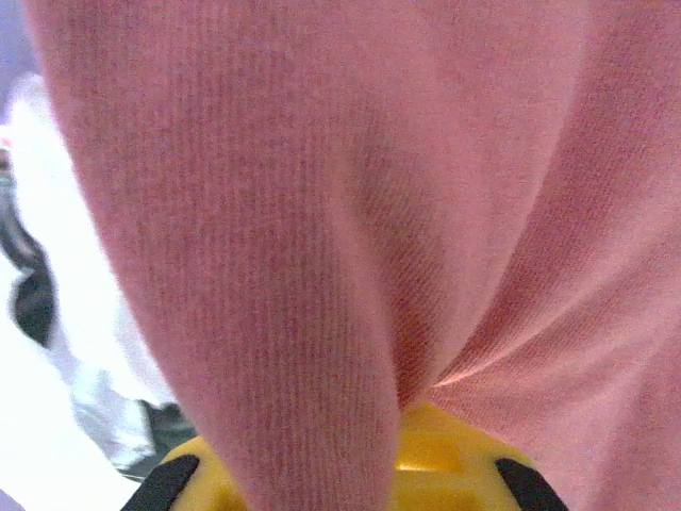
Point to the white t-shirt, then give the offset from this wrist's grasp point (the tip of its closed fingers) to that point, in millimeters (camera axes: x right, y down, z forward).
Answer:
[37,405], offset (-188, 63, 161)

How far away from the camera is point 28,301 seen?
24.8 centimetres

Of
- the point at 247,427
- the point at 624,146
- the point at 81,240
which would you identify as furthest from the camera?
the point at 81,240

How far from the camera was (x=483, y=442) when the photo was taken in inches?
2.67

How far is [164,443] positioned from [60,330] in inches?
3.66

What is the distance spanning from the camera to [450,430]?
2.81 inches

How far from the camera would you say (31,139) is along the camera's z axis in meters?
0.198

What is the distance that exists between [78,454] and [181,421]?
8.4 cm

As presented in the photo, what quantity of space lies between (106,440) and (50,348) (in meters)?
0.078

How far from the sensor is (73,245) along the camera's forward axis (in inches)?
7.98

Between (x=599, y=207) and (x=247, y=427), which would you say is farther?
(x=599, y=207)

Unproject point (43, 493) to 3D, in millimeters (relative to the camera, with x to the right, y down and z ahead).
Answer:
(-191, 153, 266)

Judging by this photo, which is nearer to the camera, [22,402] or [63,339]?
[63,339]

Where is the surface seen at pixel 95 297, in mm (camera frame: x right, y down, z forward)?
(-116, 20, 196)

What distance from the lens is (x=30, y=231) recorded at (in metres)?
0.233

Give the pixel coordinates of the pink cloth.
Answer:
(319, 213)

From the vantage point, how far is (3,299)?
260 millimetres

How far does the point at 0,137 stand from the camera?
206 mm
